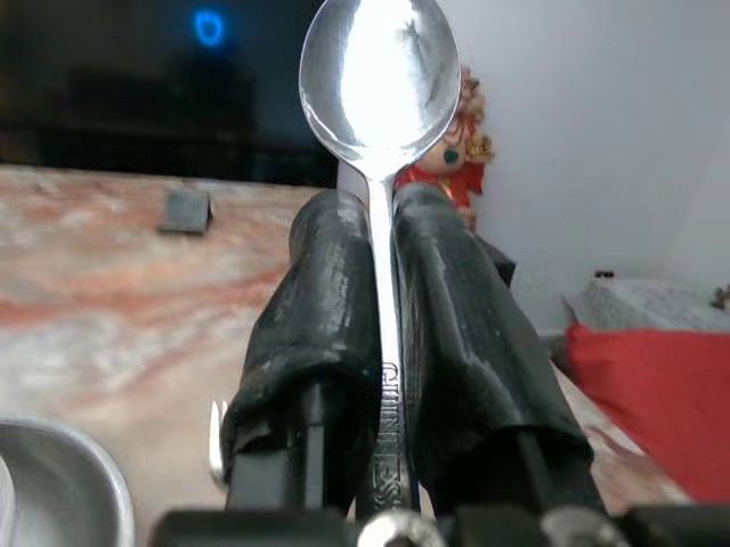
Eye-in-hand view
- Distance, the surface at 675,359 to the shiny steel spoon seen at 379,80 in centimetres?
- about 93.5 centimetres
- Can you tell how far the shiny steel spoon seen at 379,80 is from the camera in centimetres?
- about 11.4 centimetres
- How much further from the camera does the surface at 675,359 appear to be than the surface at 590,499 in centimetres?
- about 76.5 centimetres
- Please estimate how far the surface at 590,499 lies from the surface at 134,212. I need it in centimetres.
- about 66.5 centimetres
